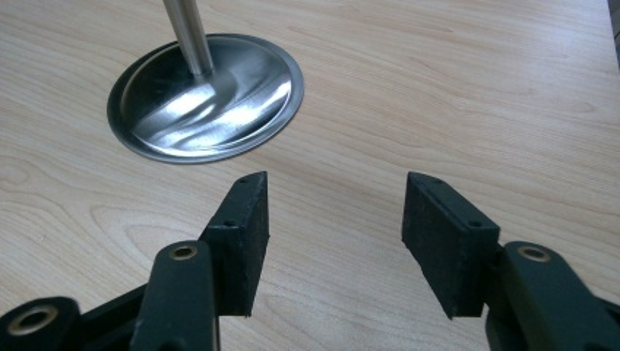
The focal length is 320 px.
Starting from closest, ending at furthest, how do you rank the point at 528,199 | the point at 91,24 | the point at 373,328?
the point at 373,328, the point at 528,199, the point at 91,24

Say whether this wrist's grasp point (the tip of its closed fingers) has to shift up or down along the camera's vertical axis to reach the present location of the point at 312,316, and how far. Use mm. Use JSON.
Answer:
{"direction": "down", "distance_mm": 62}

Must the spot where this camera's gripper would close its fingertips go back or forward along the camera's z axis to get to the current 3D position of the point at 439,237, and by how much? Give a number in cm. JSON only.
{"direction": "back", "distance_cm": 3.1}

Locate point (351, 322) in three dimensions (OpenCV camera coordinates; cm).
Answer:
(2.0, 7.1, 15.2)

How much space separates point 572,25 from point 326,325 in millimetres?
356

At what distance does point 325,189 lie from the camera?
0.196m

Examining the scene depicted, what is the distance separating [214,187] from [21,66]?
0.220 metres

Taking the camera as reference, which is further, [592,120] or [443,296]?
[592,120]

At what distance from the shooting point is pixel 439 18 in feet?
1.009

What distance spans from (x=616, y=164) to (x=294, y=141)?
0.211 meters

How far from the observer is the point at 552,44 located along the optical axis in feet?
0.929

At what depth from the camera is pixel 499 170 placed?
0.669 ft

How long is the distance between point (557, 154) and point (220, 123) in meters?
0.230

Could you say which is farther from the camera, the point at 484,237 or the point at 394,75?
the point at 394,75

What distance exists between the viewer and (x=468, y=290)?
0.245ft

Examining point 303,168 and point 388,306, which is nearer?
point 388,306

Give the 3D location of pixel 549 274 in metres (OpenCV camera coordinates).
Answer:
(0.047, 0.019, 0.061)

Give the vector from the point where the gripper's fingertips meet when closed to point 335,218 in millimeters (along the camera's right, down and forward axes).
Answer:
(6, 19, 72)

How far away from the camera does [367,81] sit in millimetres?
254

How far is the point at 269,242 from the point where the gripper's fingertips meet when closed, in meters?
0.077

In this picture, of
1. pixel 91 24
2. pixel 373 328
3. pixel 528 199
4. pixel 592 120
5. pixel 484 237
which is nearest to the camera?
pixel 484 237

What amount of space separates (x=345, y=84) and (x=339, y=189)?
0.324 feet

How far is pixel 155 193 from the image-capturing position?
7.65 inches

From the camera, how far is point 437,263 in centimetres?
8.4

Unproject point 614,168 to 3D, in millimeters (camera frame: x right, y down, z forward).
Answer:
(197, -4, 204)

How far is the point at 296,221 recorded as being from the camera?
18.3 centimetres

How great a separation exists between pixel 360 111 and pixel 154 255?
0.537 feet
